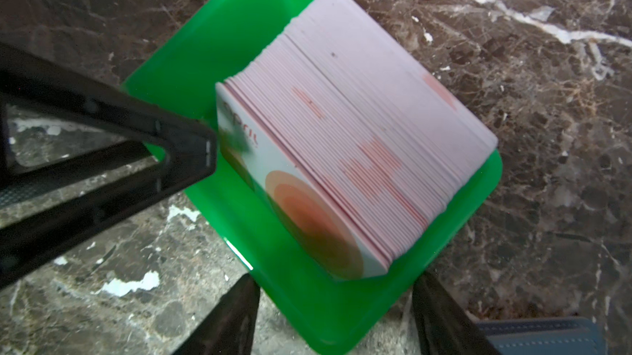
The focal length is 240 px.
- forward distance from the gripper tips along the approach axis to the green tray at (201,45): 5.2 cm
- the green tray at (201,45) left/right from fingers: 6.0 cm to the left
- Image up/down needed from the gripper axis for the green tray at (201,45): up
